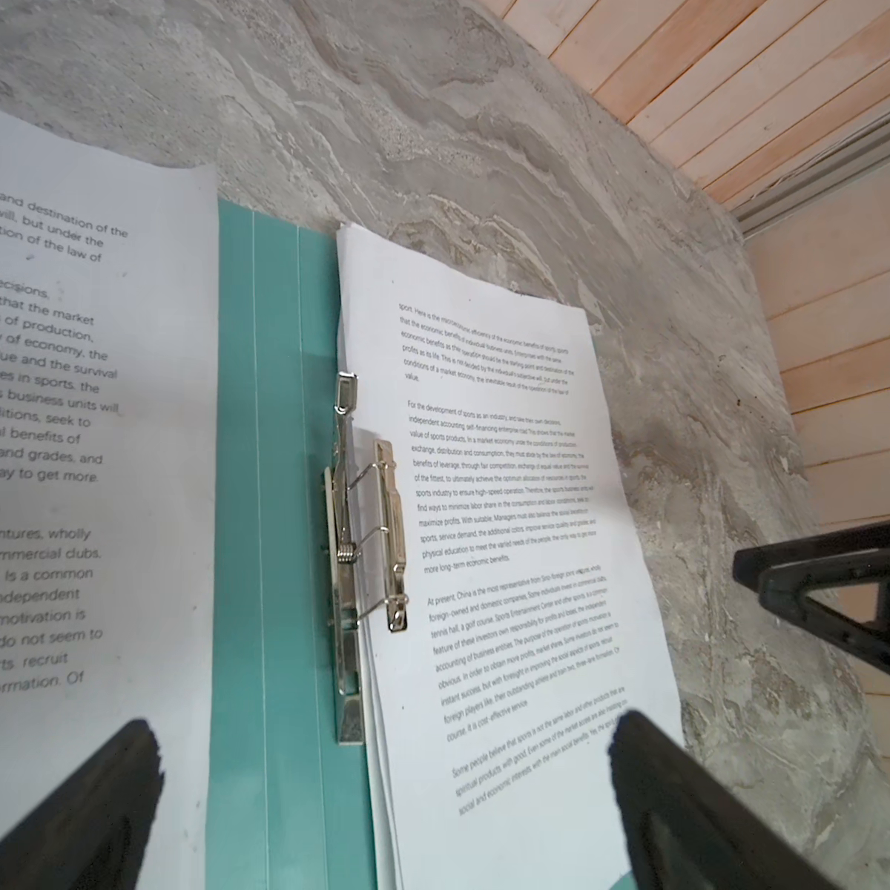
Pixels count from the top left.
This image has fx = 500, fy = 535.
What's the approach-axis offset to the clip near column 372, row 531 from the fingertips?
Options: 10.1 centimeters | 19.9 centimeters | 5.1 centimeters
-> 10.1 centimeters
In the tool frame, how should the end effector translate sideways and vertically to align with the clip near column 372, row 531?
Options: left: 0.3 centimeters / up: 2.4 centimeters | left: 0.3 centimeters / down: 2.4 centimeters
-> left: 0.3 centimeters / down: 2.4 centimeters
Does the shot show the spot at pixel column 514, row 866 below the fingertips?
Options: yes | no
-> yes
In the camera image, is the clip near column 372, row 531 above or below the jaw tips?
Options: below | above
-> above
